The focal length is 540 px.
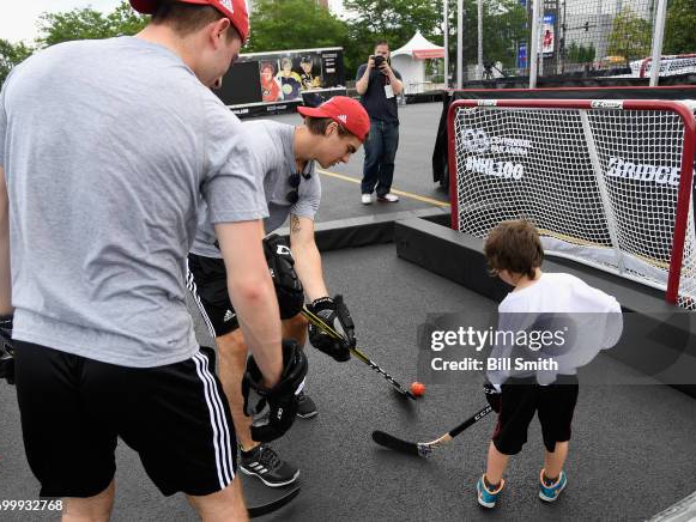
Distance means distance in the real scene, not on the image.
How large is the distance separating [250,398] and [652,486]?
2.02m

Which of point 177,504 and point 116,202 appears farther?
point 177,504

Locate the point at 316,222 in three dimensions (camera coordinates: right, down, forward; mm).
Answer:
(-368, -459, 6416)

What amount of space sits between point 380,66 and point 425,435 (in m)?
4.97

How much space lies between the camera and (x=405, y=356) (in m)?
3.50

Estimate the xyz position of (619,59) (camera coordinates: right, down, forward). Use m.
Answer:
(2.87, -2.13, 5.72)

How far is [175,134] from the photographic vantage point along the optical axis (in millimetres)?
1122

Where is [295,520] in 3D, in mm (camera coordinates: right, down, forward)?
(-220, 1082, 2267)

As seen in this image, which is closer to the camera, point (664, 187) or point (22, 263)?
point (22, 263)

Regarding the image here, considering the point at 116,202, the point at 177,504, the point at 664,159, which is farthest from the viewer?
the point at 664,159

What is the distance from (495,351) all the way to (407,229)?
3.11m

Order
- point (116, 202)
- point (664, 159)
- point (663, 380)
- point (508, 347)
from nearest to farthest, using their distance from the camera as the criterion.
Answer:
point (116, 202) → point (508, 347) → point (663, 380) → point (664, 159)

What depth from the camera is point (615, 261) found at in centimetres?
413

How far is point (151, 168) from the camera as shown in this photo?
113 centimetres

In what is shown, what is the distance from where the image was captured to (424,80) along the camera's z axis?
3266cm

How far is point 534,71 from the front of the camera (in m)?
6.12

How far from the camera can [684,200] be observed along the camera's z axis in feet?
9.69

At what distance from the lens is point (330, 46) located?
146ft

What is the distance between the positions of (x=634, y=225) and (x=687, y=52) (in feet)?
12.2

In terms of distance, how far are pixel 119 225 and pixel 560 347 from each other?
5.32 ft

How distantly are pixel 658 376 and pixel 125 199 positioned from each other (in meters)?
2.98

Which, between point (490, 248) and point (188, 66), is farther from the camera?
point (490, 248)

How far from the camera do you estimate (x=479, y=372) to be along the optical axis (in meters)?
3.23
